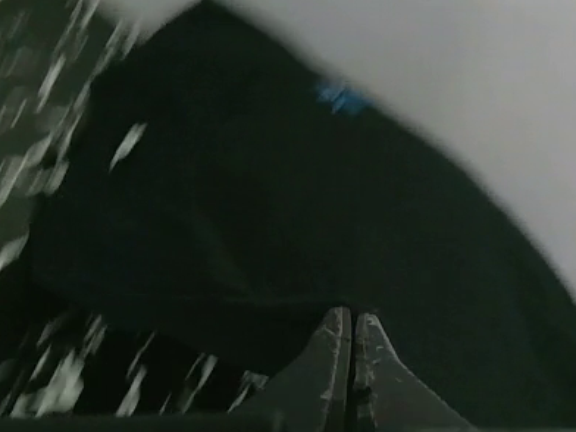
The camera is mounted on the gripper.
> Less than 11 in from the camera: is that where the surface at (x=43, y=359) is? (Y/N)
N
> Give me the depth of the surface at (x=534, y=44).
23.2 in
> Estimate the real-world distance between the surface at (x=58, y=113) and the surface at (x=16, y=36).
3.7 in
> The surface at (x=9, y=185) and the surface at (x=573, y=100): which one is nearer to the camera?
the surface at (x=9, y=185)
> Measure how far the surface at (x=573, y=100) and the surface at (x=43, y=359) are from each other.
23.3 in
